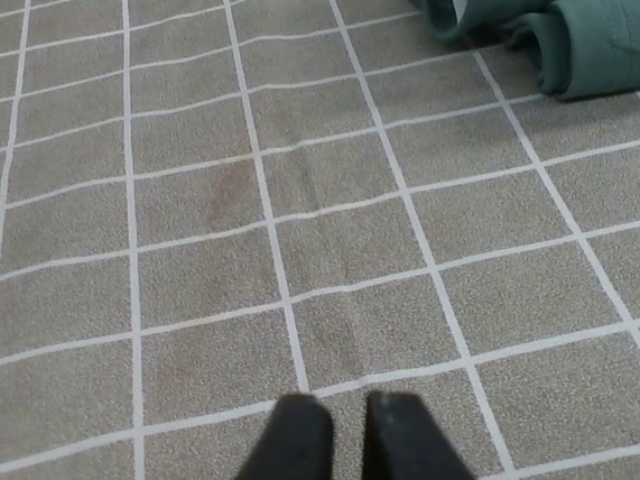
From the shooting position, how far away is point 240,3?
46.9 cm

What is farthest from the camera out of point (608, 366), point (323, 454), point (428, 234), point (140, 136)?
point (140, 136)

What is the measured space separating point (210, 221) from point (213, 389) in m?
0.077

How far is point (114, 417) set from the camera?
0.295 m

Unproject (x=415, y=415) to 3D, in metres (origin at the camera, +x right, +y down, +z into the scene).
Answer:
(0.010, 0.019, 0.110)

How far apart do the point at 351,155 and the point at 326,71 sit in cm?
6.0

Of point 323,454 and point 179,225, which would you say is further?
point 179,225

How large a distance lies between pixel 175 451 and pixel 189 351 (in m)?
0.036

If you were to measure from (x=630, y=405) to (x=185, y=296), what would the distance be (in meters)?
0.141

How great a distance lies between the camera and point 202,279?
13.11 inches

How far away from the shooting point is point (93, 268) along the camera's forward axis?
1.133 ft

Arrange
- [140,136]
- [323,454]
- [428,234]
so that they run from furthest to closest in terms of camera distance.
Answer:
1. [140,136]
2. [428,234]
3. [323,454]

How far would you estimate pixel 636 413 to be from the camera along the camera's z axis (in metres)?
0.270

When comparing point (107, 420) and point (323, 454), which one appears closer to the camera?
point (323, 454)

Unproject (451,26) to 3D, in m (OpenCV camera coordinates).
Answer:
(0.053, -0.087, 0.410)

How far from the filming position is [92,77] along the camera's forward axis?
44.0cm

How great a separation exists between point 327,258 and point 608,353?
95 mm

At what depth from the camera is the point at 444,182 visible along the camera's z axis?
0.353m

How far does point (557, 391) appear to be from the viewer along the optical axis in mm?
279

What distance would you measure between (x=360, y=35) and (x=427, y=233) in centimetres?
13.6

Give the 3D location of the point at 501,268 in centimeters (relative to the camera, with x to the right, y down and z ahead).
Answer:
(5.7, 0.9, 31.7)

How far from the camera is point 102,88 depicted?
1.416ft
